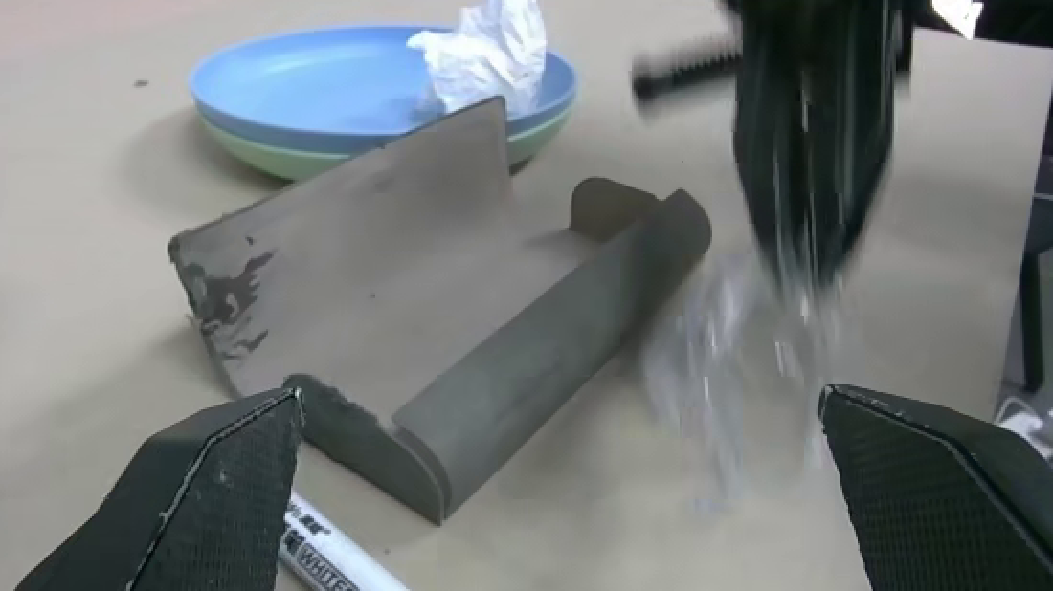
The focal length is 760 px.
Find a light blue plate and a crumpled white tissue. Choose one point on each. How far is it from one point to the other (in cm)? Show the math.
Light blue plate: pixel (324, 83), depth ≈ 40.1 cm
Crumpled white tissue: pixel (487, 44), depth ≈ 33.8 cm
Offset in the image plane ≈ 8.8 cm
Depth offset = 40.1 - 33.8 = 6.3 cm
Straight-line distance = sqrt(offset in the image plane^2 + depth offset^2) = sqrt(8.8^2 + 6.3^2) = 10.8 cm
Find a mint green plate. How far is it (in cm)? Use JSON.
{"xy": [276, 152], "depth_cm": 30.7}
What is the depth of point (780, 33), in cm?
17.8
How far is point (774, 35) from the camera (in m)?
0.18
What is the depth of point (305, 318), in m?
0.23
